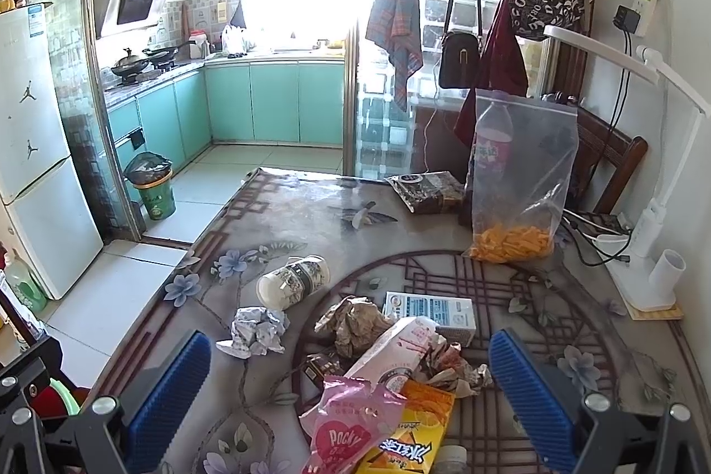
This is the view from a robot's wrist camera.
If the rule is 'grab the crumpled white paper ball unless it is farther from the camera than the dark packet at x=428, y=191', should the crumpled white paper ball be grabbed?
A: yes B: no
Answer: A: yes
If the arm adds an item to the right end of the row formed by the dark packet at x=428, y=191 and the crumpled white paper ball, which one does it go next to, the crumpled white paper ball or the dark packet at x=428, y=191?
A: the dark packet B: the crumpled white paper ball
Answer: A: the dark packet
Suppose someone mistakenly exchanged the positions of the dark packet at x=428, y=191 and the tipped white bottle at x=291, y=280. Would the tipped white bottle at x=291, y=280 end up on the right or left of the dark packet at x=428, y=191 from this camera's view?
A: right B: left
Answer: A: right
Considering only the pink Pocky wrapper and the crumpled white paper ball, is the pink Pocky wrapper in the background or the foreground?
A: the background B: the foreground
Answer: B: the foreground
